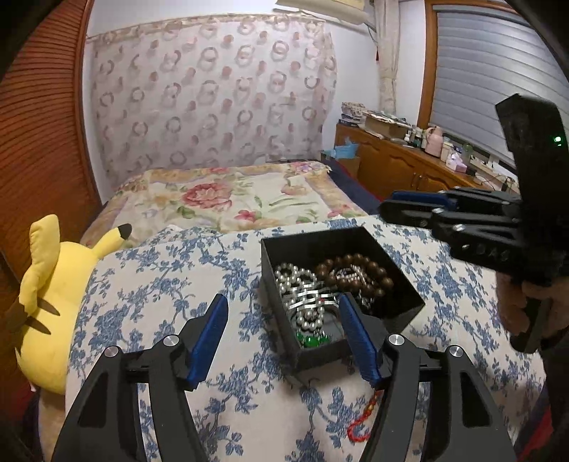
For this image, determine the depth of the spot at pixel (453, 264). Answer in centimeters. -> 29.8
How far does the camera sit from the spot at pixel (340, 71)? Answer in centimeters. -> 166.0
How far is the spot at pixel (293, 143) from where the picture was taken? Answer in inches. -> 79.6
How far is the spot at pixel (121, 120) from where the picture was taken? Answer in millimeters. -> 1302
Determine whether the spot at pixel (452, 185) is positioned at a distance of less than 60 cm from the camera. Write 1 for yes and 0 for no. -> 0
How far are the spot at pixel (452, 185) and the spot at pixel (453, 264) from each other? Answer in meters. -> 1.117
